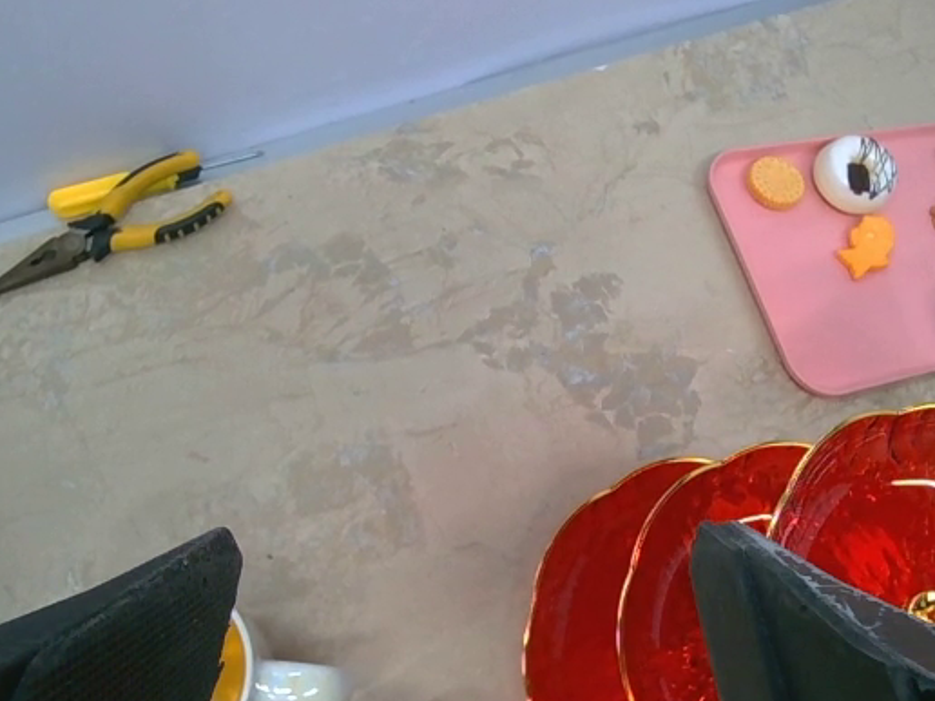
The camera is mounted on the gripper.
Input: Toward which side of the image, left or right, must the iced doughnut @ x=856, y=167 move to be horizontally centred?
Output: left
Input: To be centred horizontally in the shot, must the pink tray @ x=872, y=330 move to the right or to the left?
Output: left
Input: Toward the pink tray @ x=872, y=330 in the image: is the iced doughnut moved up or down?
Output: down
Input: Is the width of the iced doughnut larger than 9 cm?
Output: no
